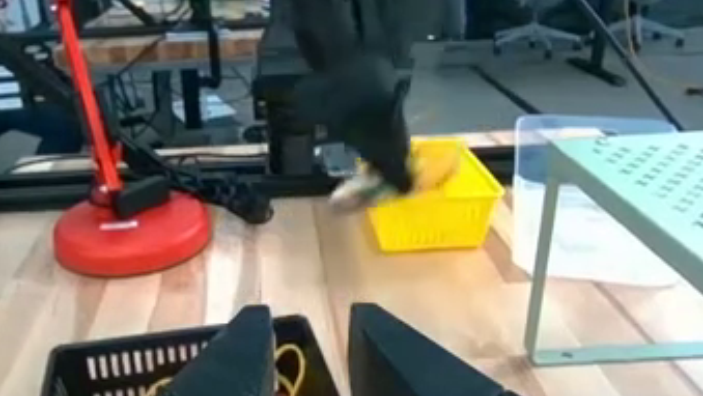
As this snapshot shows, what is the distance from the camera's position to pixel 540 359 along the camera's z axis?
18.52 inches

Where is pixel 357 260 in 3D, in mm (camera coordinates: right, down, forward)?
(4, 55, 599)

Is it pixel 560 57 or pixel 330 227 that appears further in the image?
pixel 560 57

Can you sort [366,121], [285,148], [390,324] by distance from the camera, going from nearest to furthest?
1. [390,324]
2. [366,121]
3. [285,148]

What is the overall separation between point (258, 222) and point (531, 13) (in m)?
4.179

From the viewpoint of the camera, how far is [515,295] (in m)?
0.547

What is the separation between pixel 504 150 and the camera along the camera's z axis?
2.631 feet

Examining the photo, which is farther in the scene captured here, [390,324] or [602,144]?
[602,144]

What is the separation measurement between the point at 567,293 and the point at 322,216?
0.243 metres

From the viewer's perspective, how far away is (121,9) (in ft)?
6.052

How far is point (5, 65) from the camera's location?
2.111 ft

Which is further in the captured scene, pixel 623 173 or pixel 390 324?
pixel 623 173

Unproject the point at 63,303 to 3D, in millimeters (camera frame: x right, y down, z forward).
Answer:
(-234, 86, 522)

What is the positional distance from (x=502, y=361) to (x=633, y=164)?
163 millimetres

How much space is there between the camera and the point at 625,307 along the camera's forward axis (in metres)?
0.534

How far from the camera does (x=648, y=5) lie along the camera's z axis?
430.9 centimetres

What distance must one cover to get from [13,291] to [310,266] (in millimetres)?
254

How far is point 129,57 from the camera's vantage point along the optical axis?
157.2cm

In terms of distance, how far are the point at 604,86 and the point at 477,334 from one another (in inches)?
141.60

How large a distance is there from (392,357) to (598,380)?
1.338ft

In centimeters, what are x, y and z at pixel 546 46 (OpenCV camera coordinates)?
(120.1, -94.5, 449.9)

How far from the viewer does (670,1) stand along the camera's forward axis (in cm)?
432.5

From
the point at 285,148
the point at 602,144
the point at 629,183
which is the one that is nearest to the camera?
the point at 629,183
